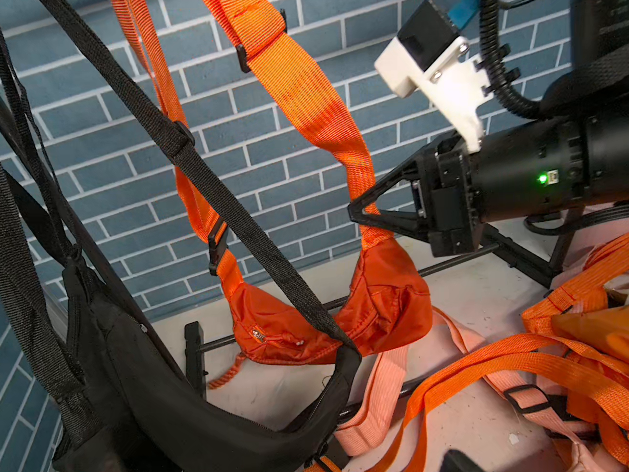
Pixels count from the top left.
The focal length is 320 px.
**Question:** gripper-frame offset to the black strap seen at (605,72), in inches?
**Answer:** right 5.9; up 3.8; forward 4.3

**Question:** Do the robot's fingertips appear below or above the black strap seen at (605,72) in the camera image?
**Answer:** below

